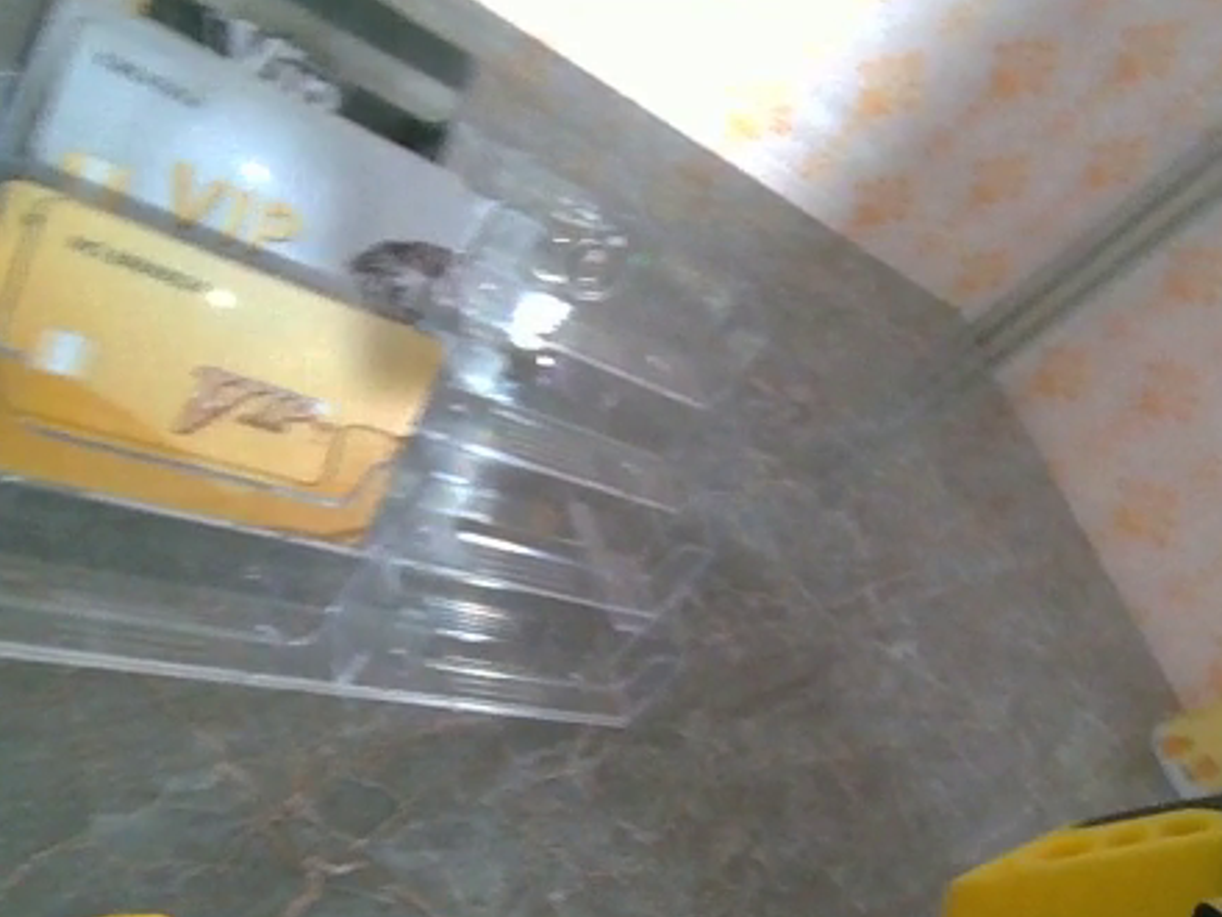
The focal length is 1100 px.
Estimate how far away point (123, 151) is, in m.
0.203
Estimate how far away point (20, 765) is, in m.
0.208
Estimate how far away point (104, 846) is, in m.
0.211
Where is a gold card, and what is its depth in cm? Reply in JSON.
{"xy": [131, 365], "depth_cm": 21.4}
